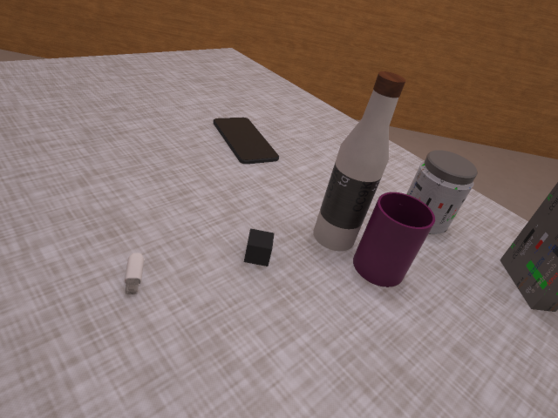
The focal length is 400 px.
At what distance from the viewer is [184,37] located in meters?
2.63

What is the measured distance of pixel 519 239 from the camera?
55.7 cm

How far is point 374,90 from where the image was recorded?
430mm

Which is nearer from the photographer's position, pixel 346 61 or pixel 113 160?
pixel 113 160

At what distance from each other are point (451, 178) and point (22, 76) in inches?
31.25

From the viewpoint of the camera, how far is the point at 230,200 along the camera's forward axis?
58.2 centimetres

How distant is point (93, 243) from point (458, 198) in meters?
0.48

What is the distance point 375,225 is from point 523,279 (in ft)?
0.79

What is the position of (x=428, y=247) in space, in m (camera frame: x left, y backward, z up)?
(-0.219, -0.583, -0.057)

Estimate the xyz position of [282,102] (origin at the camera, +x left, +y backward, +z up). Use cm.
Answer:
(-0.9, -90.6, 24.3)

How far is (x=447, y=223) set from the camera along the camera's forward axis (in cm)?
59.5

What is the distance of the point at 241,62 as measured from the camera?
1.07 m

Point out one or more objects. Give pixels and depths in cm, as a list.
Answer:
- mug (392, 239): 45.8 cm
- plug (133, 273): 43.1 cm
- phone (245, 140): 71.5 cm
- jar (443, 185): 55.3 cm

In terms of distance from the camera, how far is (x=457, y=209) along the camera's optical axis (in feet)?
1.91

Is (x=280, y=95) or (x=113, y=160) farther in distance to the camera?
(x=280, y=95)

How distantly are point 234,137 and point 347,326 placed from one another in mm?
411

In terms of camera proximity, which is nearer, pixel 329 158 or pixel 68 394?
pixel 68 394

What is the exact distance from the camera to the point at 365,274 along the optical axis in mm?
503
